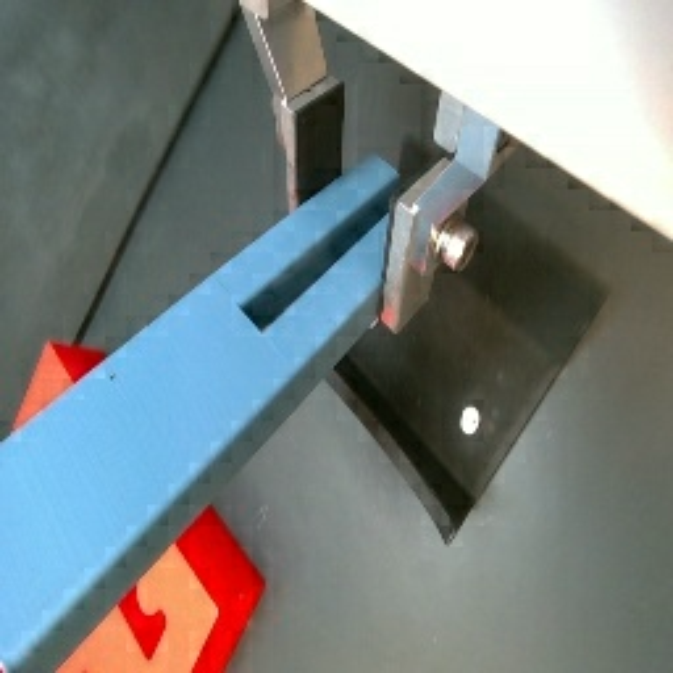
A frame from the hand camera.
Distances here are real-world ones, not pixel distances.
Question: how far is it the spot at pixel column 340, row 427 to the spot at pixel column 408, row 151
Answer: 13.5 cm or so.

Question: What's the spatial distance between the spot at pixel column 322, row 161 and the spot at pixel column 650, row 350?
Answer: I'd say 18.1 cm.

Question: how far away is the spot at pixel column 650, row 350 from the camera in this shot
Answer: Depth: 20.5 cm.

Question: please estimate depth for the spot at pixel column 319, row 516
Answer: The camera is 27.2 cm from the spot at pixel column 319, row 516.

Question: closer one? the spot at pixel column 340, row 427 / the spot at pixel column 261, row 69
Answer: The spot at pixel column 340, row 427, I think.

